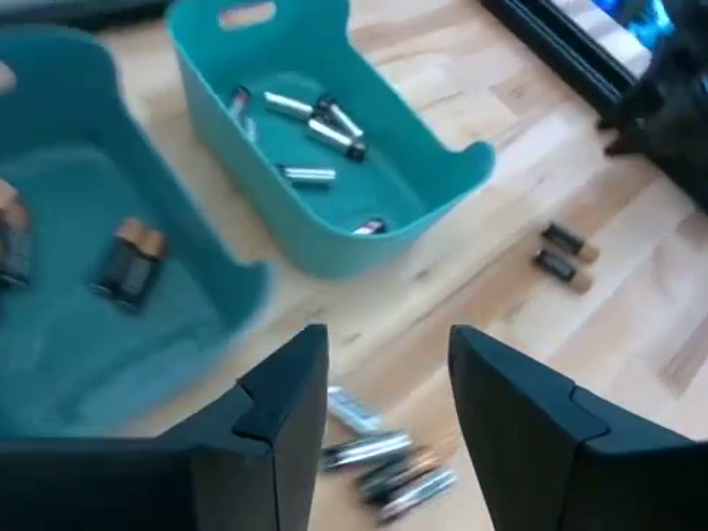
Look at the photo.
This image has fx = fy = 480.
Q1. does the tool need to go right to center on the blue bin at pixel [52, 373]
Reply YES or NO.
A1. NO

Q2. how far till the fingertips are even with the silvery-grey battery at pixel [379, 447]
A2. approx. 11.9 cm

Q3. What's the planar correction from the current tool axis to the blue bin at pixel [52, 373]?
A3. 16.2 cm to the left, then 7.9 cm down

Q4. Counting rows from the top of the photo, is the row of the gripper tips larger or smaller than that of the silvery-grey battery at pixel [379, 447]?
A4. smaller

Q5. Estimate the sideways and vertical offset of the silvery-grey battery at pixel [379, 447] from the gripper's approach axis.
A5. 1.0 cm to the right, then 12.8 cm down

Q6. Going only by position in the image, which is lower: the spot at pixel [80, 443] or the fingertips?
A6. the spot at pixel [80, 443]

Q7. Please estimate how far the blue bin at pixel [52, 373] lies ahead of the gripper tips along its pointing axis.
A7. approx. 11.6 cm

